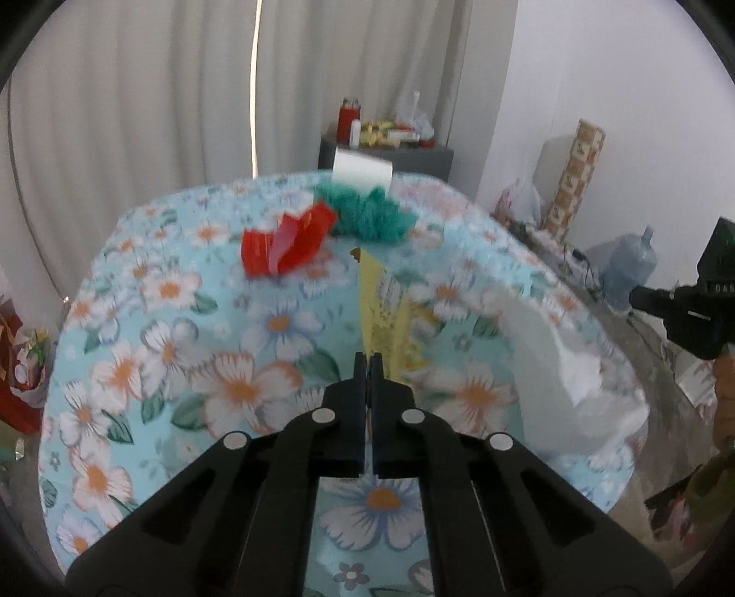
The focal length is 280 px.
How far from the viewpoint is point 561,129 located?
1.183m

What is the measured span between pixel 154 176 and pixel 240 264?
913 millimetres

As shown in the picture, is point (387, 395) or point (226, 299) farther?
point (226, 299)

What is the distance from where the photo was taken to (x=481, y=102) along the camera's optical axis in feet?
3.448

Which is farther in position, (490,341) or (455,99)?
(455,99)

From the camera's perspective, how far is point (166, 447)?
0.123m

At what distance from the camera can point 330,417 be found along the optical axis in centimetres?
7.6

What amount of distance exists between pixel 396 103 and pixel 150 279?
1370mm

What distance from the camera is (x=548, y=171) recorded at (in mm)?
1363

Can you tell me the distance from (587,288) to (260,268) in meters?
1.523

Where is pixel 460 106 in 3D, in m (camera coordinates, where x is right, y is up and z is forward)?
(0.468, 0.951, 1.157)

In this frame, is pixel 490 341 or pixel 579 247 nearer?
pixel 490 341

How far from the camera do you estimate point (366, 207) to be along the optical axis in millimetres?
298

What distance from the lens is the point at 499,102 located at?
970 mm

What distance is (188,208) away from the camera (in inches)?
13.59

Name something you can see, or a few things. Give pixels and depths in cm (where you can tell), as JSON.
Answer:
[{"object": "red crumpled wrapper", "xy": [285, 246], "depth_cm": 25.5}, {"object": "worktop", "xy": [138, 368], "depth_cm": 15.7}, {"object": "yellow snack wrapper", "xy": [386, 312]}, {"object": "white cup", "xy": [363, 172], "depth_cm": 36.5}]

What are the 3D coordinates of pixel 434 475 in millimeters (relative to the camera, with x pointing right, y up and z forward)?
(15, -42, 54)

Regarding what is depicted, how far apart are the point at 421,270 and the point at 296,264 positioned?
12.3cm
